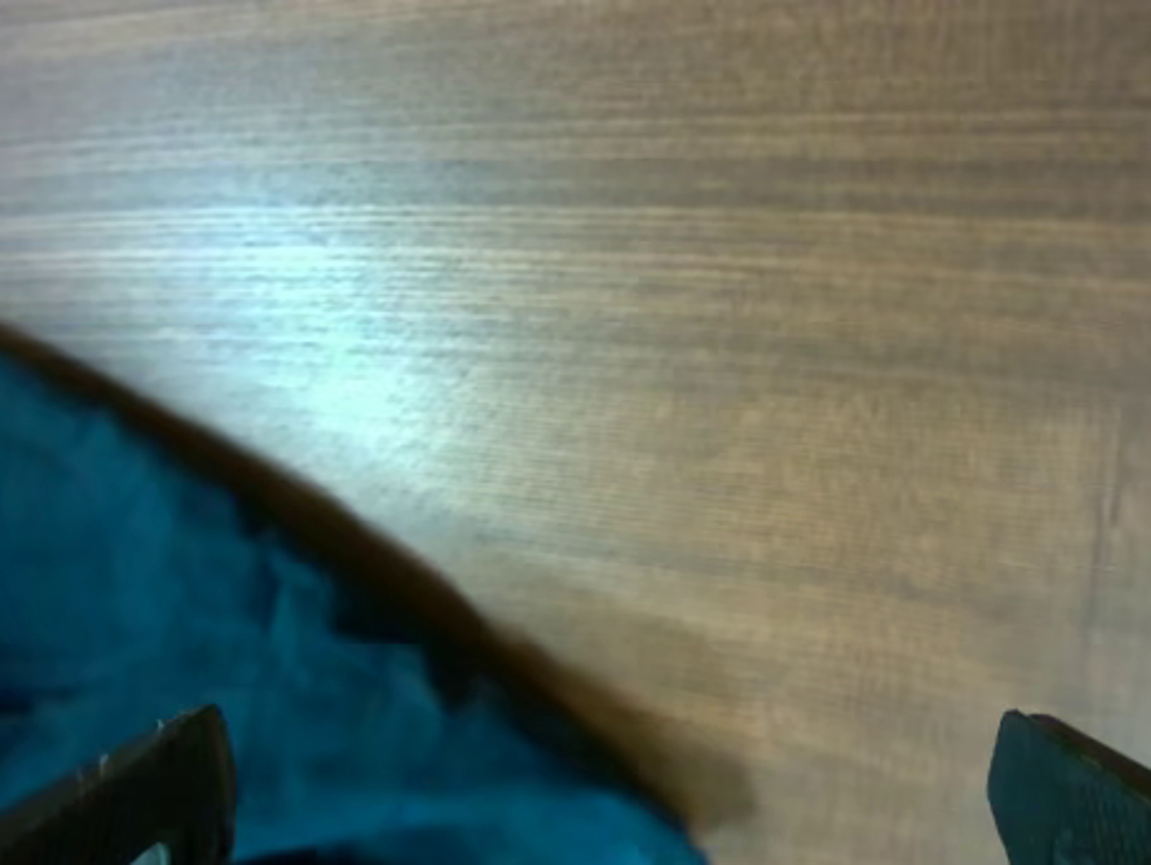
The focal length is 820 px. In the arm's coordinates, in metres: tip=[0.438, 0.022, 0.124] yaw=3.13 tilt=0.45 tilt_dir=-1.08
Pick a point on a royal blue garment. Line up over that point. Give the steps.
Royal blue garment: pixel (76, 599)
Spot straight below the gripper: (743, 561)
Error right in the image: about -0.208 m
Error up in the image: about -0.020 m
Image right, in the arm's axes = (cos(yaw), sin(yaw)) = (cos(3.13), sin(3.13)) = (-1.000, 0.012)
Image up, in the arm's axes = (-sin(yaw), cos(yaw)) = (-0.012, -1.000)
Move = error right * image right + error up * image up = -0.208 * (-1.000, 0.012) + (-0.020) * (-0.012, -1.000) = (0.208, 0.018) m
New position = tip + move = (0.438, 0.022) + (0.208, 0.018) = (0.646, 0.040) m
Length of the move = sqrt(0.208^2 + 0.018^2) = 0.209 m
Already lined up (within 0.02 m)? 0.209 >= 0.02, so no
